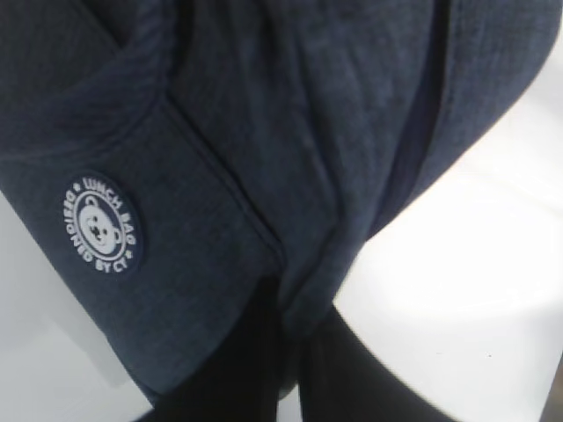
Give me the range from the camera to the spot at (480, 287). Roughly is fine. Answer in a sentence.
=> It's roughly 279 mm from the lens.
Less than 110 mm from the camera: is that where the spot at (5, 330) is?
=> no
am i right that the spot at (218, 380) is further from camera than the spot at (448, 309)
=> no
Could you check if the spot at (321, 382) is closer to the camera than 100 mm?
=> yes
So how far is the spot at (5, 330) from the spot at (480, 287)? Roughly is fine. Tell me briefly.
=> Straight line: 266 mm.
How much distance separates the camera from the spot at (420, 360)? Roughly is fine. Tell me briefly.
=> 252 mm or so.
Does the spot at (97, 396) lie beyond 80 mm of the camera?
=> yes
